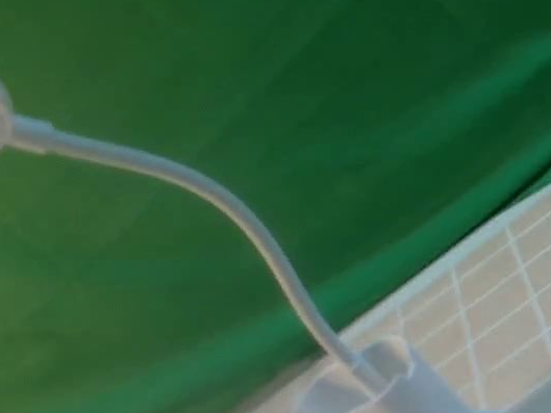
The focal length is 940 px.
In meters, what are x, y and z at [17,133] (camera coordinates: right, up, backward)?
(-0.090, 0.026, -0.361)

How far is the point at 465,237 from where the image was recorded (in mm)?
657

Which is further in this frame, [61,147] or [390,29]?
[390,29]

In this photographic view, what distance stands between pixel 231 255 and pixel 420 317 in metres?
0.151

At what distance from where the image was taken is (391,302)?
66.9cm

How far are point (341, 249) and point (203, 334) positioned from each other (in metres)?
0.121

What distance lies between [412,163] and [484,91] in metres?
0.070

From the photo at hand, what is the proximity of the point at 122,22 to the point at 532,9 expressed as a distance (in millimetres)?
267

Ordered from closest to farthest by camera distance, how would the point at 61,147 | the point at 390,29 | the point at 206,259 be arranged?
the point at 61,147 < the point at 390,29 < the point at 206,259

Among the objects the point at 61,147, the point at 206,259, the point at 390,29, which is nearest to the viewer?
the point at 61,147

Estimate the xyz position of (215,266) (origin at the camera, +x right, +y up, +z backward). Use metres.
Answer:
(-0.042, -0.043, -0.696)

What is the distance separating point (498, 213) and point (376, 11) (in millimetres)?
162

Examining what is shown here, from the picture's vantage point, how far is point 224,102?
25.75 inches

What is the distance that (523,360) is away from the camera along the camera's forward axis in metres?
0.494

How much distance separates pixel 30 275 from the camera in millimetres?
706

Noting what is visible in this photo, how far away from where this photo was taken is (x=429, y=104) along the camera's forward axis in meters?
0.638

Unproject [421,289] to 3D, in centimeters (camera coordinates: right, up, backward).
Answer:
(9.9, -5.8, -64.6)

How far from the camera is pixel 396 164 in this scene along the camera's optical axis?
2.114 ft

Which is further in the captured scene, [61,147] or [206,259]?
[206,259]

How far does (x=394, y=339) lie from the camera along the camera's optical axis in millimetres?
421

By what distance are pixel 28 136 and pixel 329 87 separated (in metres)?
0.310

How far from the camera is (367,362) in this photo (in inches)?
16.91
